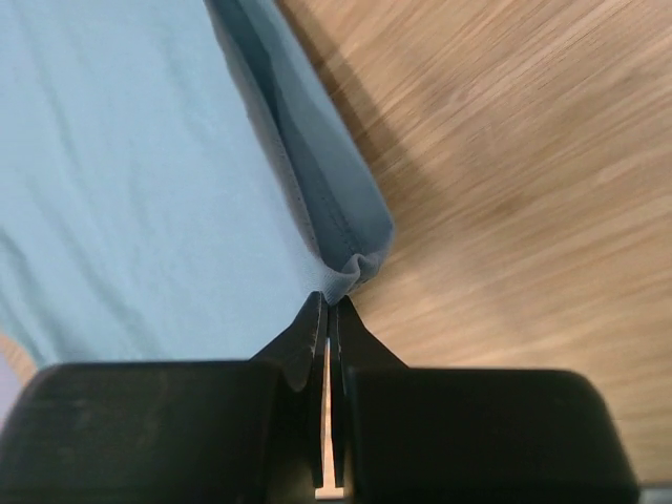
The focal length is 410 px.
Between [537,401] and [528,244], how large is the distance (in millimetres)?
140

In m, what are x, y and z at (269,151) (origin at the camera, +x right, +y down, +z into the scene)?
(-0.034, -0.049, 0.202)

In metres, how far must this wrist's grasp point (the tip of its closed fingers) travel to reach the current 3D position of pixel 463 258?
0.064

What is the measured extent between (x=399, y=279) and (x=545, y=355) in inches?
2.75

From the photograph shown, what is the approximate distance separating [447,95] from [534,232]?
6.2 centimetres

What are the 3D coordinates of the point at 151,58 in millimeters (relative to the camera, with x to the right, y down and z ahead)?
(-109, -113, 239)

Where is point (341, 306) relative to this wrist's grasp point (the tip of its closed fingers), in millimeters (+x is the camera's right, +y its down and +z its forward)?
(4, -2, -26)

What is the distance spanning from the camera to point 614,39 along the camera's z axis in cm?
12.4

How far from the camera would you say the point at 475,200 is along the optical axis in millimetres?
165

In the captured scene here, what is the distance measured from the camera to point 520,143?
14.8 cm

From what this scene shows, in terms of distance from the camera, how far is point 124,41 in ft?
0.811

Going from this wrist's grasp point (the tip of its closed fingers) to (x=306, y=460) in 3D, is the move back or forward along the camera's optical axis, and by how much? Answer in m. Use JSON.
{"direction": "back", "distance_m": 0.087}

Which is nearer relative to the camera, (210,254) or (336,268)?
(336,268)

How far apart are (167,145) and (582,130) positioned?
0.749ft

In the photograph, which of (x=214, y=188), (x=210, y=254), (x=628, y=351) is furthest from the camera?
(x=210, y=254)

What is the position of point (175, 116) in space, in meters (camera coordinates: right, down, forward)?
(-0.097, -0.081, 0.245)

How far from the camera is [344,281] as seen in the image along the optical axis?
151 millimetres

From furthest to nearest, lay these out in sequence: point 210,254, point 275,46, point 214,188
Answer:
point 210,254
point 214,188
point 275,46

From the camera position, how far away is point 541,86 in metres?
0.139

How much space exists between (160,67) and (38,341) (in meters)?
0.432

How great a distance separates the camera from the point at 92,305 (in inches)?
15.71

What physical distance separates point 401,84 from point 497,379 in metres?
0.153

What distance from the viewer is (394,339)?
0.695 feet

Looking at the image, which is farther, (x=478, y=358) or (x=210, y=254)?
(x=210, y=254)

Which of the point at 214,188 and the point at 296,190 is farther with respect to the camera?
the point at 214,188

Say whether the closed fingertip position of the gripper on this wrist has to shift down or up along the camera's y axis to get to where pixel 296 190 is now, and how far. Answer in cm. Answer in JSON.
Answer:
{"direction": "up", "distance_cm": 4.8}

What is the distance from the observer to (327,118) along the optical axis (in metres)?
0.184
